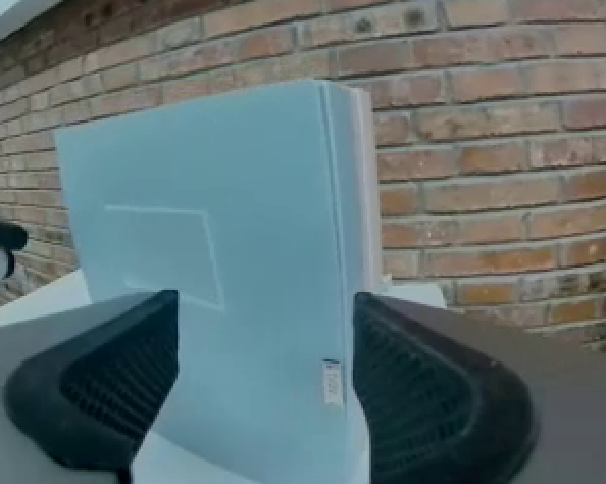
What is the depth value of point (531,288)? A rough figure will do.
52 centimetres
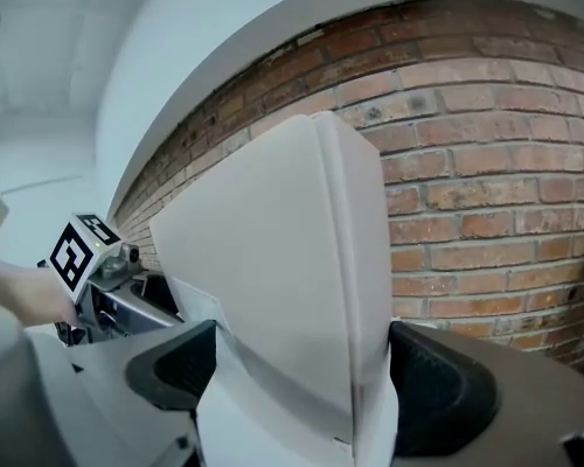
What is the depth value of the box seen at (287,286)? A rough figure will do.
5 centimetres
